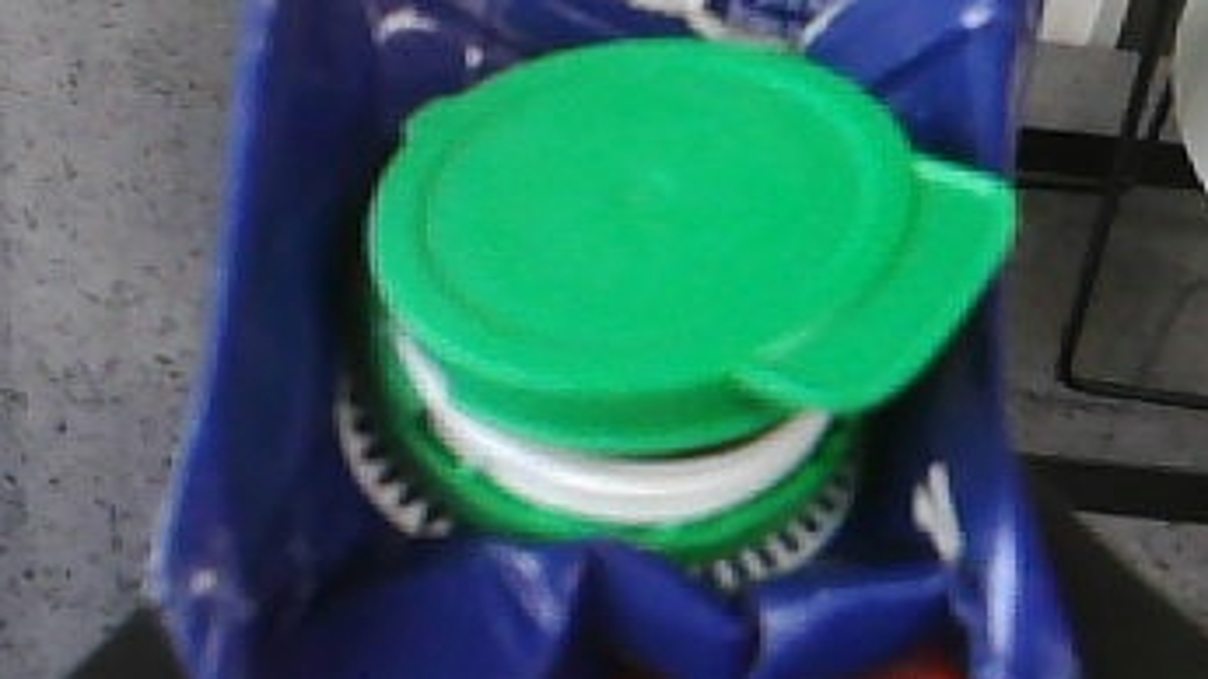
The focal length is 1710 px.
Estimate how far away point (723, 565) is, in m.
0.088
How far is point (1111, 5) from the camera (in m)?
0.536
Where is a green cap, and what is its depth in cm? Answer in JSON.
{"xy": [653, 246], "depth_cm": 8.7}
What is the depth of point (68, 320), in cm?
36.0
